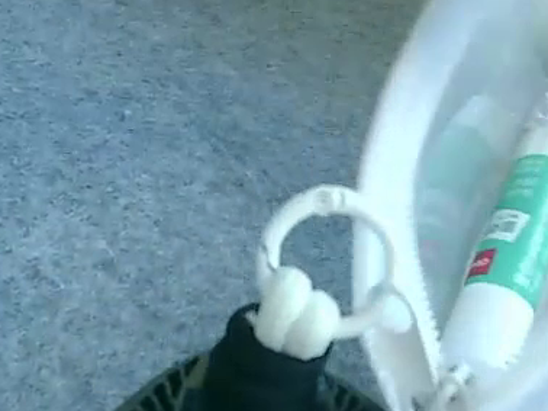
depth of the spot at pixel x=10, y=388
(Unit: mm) approximately 241 millimetres
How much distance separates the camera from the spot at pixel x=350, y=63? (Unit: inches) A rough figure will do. approximately 19 inches
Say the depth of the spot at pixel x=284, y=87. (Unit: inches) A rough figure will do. approximately 17 inches
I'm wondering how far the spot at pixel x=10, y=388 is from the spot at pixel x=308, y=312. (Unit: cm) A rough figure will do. approximately 17 centimetres
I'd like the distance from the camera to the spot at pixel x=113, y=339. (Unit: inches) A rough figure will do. approximately 10 inches
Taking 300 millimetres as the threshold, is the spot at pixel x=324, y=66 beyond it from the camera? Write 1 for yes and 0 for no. 1
